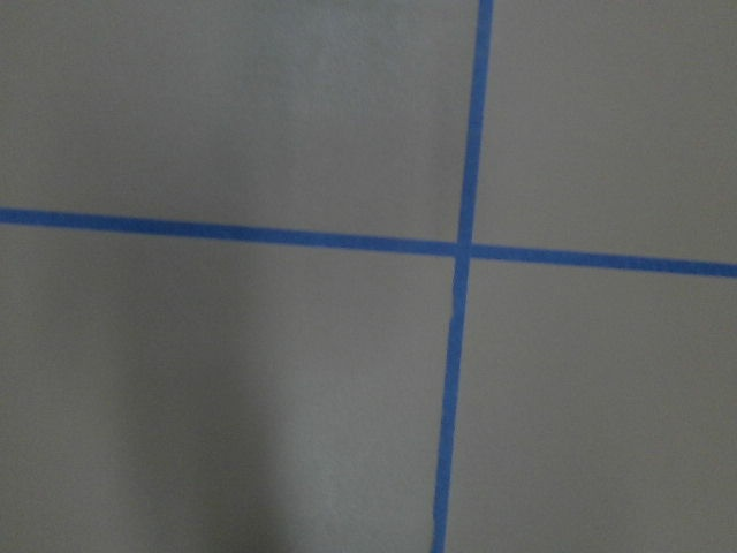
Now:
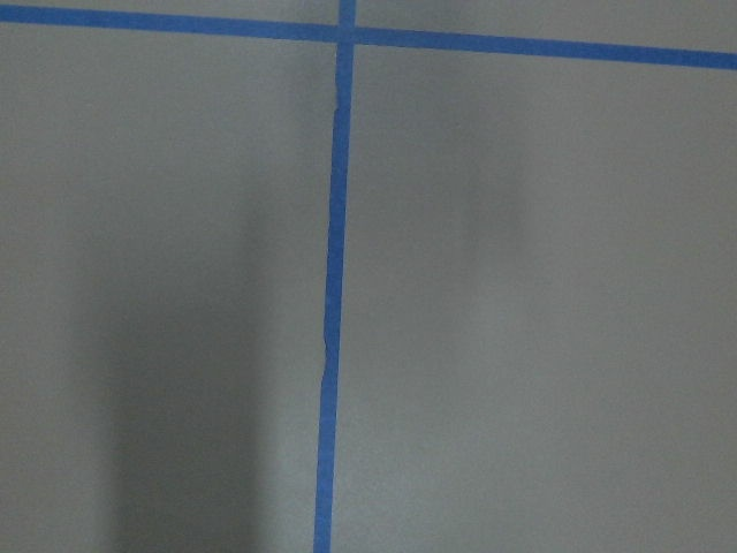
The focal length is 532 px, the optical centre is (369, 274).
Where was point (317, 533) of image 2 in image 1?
out of view
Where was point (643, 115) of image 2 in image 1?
[713, 320]
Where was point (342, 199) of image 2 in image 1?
[454, 394]
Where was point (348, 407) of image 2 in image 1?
out of view
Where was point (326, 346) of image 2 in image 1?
[436, 523]
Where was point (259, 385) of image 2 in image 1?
out of view
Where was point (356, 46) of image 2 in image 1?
[470, 259]
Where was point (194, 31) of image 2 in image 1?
[327, 244]
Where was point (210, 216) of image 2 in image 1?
[337, 409]
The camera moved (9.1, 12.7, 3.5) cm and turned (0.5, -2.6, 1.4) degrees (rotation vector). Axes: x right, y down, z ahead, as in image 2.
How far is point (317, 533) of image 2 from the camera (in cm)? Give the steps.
In image 1: out of view, so can't triangulate
Estimated depth: about 32.2 cm
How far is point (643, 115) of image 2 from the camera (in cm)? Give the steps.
In image 1: (713, 320)
Lens distortion: small
Without the rotation = (713, 320) rotated by (-0.5, 2.6, -1.4) degrees = (750, 317)
Disparity in y = 317 - 115 = 202 px
Pixels from centre = 317 - 274 = 43 px
Depth = (focal length * move down - pixels from centre * move ahead) / disparity = (532 * 12.7 - 43 * 3.5) / 202 = (6756.4 - 150.5) / 202 = 6605.9 / 202 = 32.7 cm
